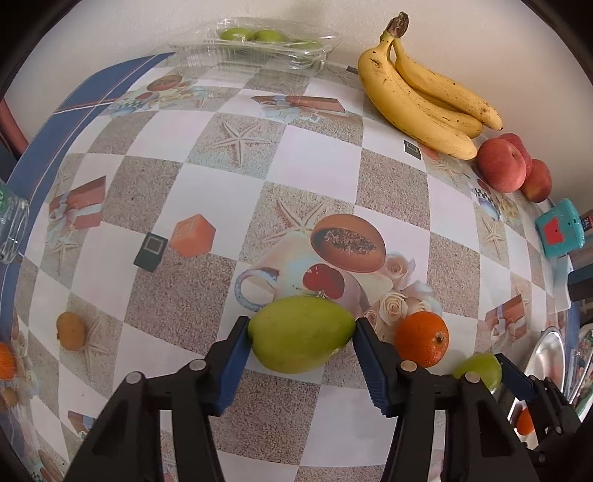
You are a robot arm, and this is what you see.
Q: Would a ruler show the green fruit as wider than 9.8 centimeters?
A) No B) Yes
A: A
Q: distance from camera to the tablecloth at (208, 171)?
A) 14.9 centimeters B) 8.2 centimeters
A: A
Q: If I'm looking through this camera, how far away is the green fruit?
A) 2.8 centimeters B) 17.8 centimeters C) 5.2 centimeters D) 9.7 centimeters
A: D
